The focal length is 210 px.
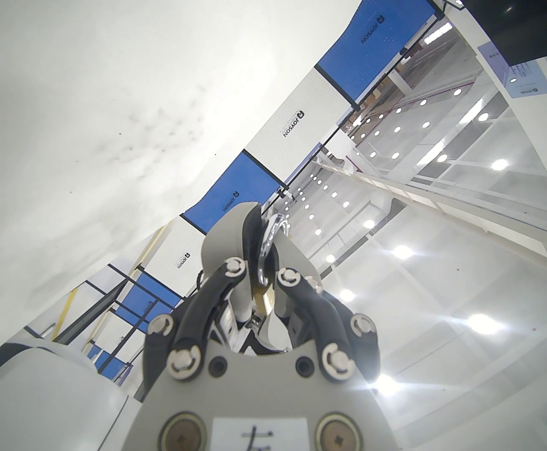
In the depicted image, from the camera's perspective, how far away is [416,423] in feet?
17.105

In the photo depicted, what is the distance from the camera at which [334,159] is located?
488.55 inches

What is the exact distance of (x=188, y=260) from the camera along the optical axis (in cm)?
421.1

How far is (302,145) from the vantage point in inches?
115.88

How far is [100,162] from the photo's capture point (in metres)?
0.114

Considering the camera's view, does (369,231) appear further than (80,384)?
Yes

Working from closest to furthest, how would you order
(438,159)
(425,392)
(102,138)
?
(102,138) < (425,392) < (438,159)

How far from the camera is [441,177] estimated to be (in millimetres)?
8138

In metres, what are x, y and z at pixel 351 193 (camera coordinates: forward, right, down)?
(11.142, 4.718, -1.820)

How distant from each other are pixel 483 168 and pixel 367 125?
25.053 ft

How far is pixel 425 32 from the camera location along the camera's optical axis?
90.14 inches

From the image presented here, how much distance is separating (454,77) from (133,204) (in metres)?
14.833

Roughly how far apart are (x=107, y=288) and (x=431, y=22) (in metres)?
5.871

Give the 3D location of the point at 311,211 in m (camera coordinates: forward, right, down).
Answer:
(12.682, 2.843, -0.919)

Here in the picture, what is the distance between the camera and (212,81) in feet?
0.491

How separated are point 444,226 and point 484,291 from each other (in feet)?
8.597

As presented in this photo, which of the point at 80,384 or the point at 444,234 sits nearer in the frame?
the point at 80,384

